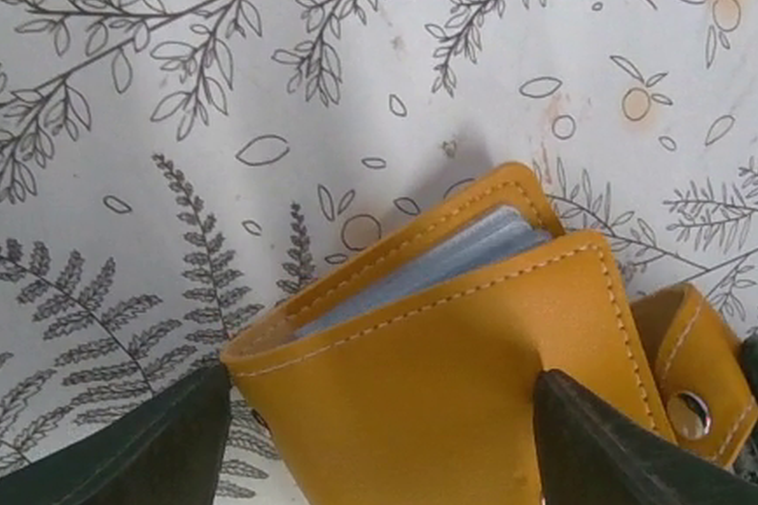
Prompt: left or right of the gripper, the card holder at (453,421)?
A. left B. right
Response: B.

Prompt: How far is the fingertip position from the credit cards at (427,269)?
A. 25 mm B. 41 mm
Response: A.

